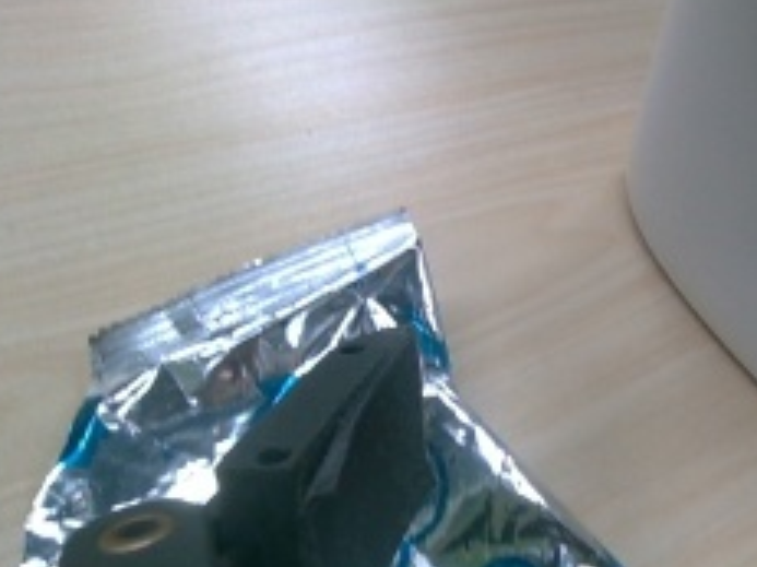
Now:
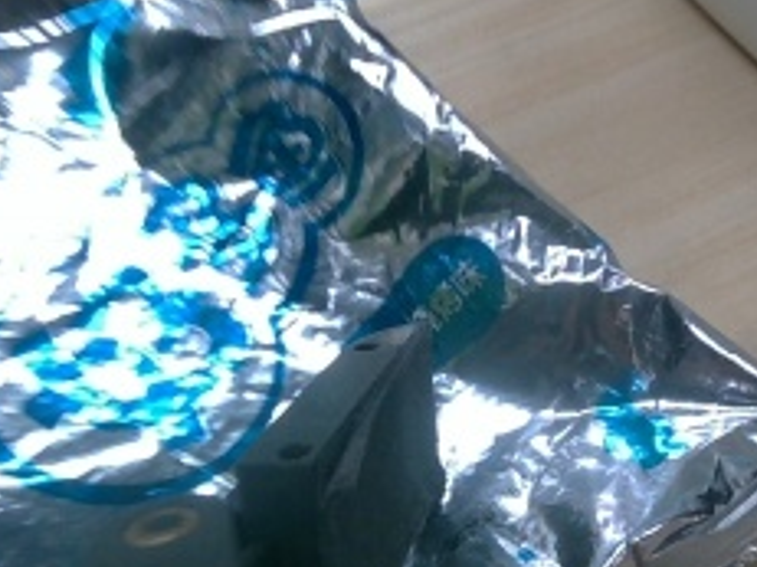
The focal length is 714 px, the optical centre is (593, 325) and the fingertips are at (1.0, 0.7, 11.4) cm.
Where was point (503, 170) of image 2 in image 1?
[547, 510]
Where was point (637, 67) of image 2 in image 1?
[650, 375]
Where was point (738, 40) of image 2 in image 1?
[730, 351]
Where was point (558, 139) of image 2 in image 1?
[588, 444]
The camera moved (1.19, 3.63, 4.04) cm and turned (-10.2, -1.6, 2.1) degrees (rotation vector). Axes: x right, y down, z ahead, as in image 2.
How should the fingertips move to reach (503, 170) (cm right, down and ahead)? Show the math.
Same point in image 1: (547, 510)
Lens distortion: small
With the camera's turn undone = (547, 510) rotated by (10.2, 1.6, -2.1) degrees = (572, 380)
Parallax in y = 380 - 170 = 210 px
Pixels from centre = 380 - 325 = 55 px
Depth = (focal length * move down - pixels from centre * move ahead) / parallax = (714 * 3.63 - 55 * 4.04) / 210 = (2591.82 - 222.2) / 210 = 2369.62 / 210 = 11.3 cm
Right of the camera = (x - centre x) * depth / focal length = (503 - 593) * 11.3 / 714 = -1.4 cm
Down from the camera = (y - centre y) * depth / focal length = (170 - 325) * 11.3 / 714 = -2.5 cm
From the fingertips = (right, down, depth) - fingertips = (-1.4, -2.5, 11.3) - (1.0, 0.7, 11.4) = (-2.4, -3.2, -0.1) cm
Between the fingers? no
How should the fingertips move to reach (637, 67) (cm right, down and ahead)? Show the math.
Same point in image 1: (650, 375)
Lens distortion: small
With the camera's turn undone = (650, 375) rotated by (10.2, 1.6, -2.1) degrees = (670, 245)
Parallax in y = 245 - 67 = 178 px
Pixels from centre = 245 - 325 = -80 px
Depth = (focal length * move down - pixels from centre * move ahead) / parallax = (714 * 3.63 - (-80) * 4.04) / 178 = (2591.82 - (-323.2)) / 178 = 2915.02 / 178 = 16.4 cm
Right of the camera = (x - centre x) * depth / focal length = (637 - 593) * 16.4 / 714 = 1.0 cm
Down from the camera = (y - centre y) * depth / focal length = (67 - 325) * 16.4 / 714 = -5.9 cm
From the fingertips = (right, down, depth) - fingertips = (1.0, -5.9, 16.4) - (1.0, 0.7, 11.4) = (0.0, -6.6, 5.0) cm
Between the fingers? no
